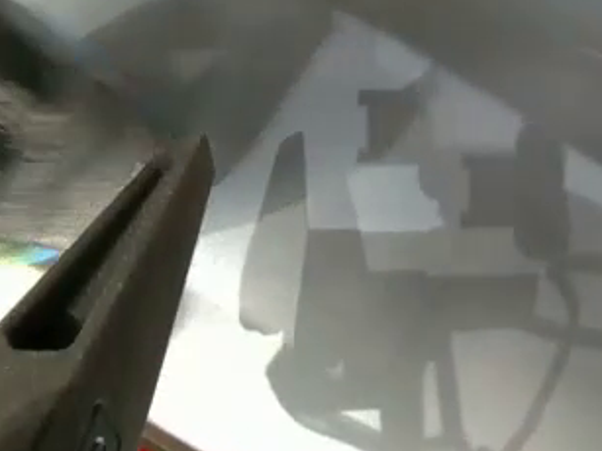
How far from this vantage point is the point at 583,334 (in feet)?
0.703

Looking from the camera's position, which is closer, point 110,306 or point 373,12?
point 110,306

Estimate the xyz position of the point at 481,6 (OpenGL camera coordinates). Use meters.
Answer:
(0.069, 0.084, -0.232)

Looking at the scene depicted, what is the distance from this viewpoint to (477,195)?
224 mm

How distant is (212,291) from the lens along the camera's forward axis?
221 millimetres

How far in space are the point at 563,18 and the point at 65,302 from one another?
210 mm

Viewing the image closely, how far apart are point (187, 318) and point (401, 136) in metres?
0.095

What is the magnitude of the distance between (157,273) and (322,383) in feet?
0.410

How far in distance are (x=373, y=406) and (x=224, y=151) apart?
0.327ft

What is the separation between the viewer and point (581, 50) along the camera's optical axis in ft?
0.747

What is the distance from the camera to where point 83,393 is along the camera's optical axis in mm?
81

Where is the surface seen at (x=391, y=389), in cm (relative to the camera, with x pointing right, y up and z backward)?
(3.1, -5.4, -21.5)

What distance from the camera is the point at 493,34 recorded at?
0.758 ft

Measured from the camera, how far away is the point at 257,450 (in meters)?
0.213

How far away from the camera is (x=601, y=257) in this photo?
21.8 centimetres

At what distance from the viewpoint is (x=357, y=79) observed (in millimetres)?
232

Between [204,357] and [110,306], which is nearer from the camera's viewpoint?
[110,306]

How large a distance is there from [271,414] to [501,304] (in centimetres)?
8.4

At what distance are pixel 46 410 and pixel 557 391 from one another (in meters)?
0.183

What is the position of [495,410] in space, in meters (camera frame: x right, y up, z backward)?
(0.066, -0.062, -0.212)

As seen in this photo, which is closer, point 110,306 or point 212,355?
point 110,306
